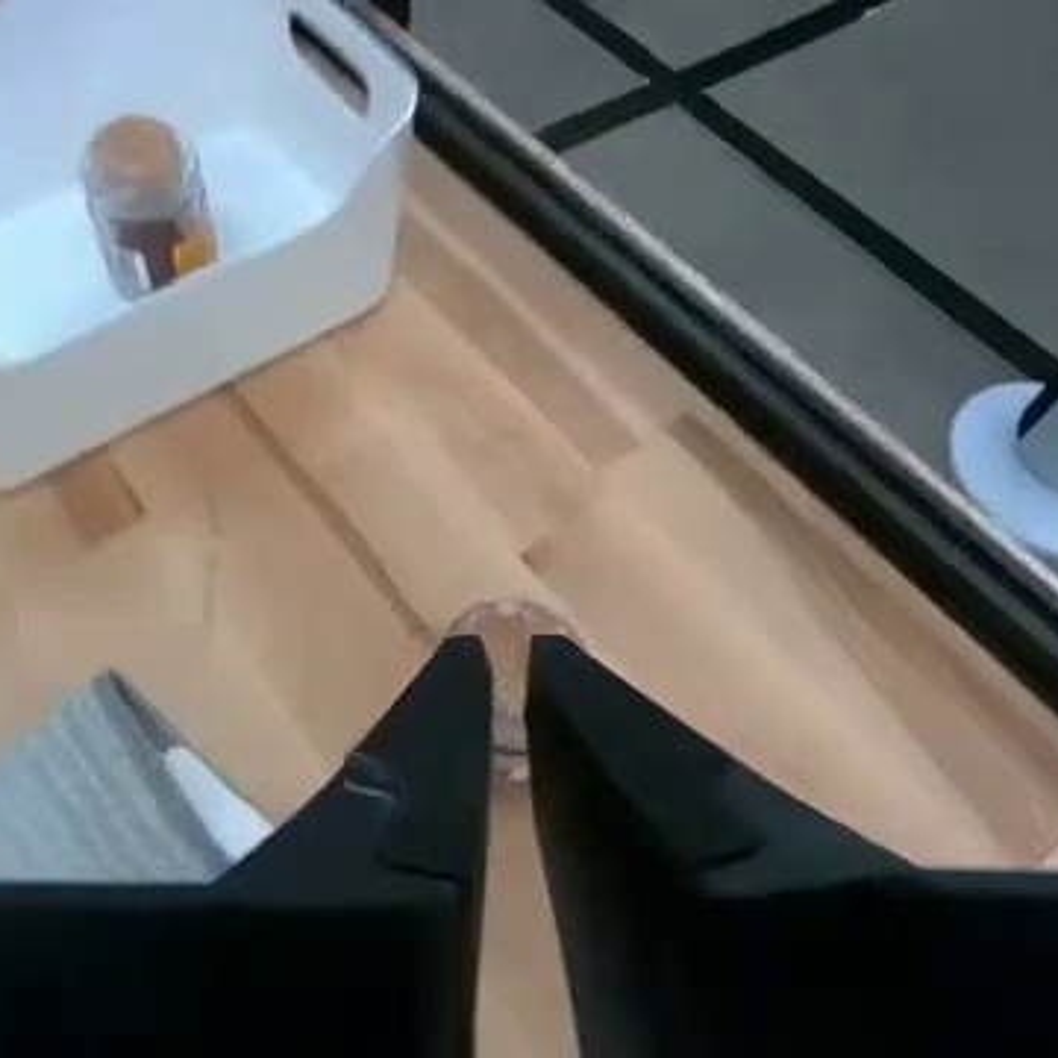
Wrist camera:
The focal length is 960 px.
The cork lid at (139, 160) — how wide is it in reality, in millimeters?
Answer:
31 millimeters
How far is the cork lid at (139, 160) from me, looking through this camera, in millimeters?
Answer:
315 millimeters
